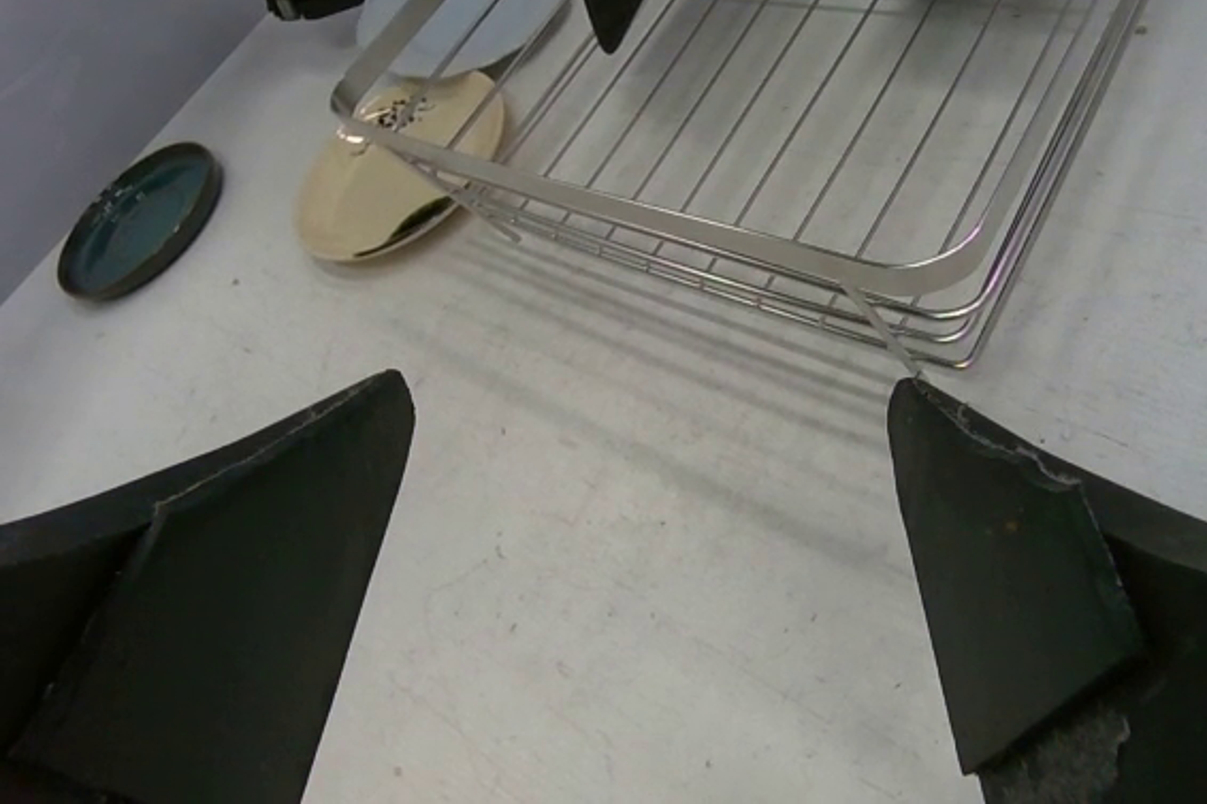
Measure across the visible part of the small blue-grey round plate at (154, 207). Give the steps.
Physical size ≈ 13.7 cm
Edges: (71, 294), (210, 155)
Apparent size = √((210 − 71)² + (294 − 155)²) = 197 px
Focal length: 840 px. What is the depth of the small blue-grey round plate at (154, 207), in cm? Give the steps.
Depth = focal length × physical size / apparent size = 840 × 13.7 / 197 = 58.4 cm
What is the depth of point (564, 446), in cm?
36.6
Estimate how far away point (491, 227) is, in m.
0.47
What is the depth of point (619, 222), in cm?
28.6
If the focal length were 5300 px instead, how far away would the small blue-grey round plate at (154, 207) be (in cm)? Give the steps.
Depth = focal length × physical size / apparent size = 5300 × 13.7 / 197 = 368.6 cm
